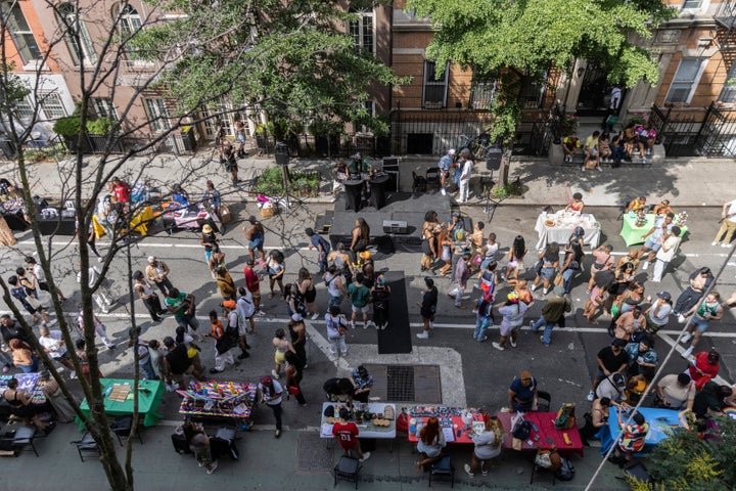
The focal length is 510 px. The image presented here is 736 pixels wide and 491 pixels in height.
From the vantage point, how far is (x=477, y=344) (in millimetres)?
11820

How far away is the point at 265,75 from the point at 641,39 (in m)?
13.2

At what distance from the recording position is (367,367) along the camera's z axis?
11.4m

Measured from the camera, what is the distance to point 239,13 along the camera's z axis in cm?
1330

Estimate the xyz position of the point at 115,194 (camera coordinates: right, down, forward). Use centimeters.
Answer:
(-742, -148, 1495)

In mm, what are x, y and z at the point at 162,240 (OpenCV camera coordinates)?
(-6438, -144, 15945)

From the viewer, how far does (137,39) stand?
13.8m

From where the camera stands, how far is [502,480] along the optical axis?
9.18 meters

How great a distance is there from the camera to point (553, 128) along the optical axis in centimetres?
1895

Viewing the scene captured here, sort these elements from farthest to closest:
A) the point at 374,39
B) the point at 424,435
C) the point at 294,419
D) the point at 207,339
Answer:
the point at 374,39
the point at 207,339
the point at 294,419
the point at 424,435

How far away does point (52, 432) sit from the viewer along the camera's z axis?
10227 mm

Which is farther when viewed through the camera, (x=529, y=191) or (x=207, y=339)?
(x=529, y=191)

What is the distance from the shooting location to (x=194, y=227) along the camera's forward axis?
48.5ft

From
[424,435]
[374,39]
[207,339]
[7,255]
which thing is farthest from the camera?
[374,39]

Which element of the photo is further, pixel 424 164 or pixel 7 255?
pixel 424 164

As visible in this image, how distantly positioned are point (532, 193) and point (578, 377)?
8044 millimetres

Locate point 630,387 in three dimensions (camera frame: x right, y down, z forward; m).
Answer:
(4.76, 2.57, 9.26)

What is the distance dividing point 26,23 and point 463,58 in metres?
16.2

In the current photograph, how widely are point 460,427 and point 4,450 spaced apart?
28.5 ft

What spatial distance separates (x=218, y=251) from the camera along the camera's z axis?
1334 centimetres

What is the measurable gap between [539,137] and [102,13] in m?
16.7

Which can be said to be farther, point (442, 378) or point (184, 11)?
point (184, 11)

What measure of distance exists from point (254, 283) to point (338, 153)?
30.4 ft
